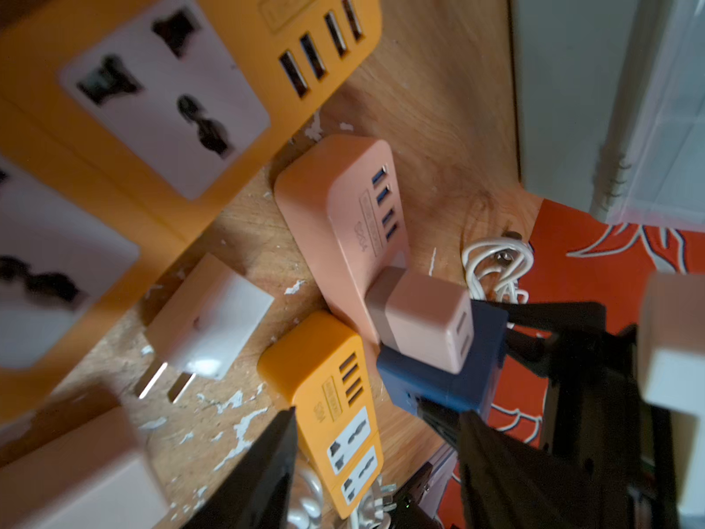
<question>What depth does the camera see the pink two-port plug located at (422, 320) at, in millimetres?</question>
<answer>128mm.</answer>
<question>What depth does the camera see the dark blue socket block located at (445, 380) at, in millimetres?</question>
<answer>144mm.</answer>
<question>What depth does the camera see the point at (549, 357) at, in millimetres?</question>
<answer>179mm.</answer>
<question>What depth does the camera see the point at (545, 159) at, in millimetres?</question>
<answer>315mm.</answer>
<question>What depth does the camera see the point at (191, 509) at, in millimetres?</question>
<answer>161mm.</answer>
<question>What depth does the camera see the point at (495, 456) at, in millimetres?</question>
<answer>69mm.</answer>
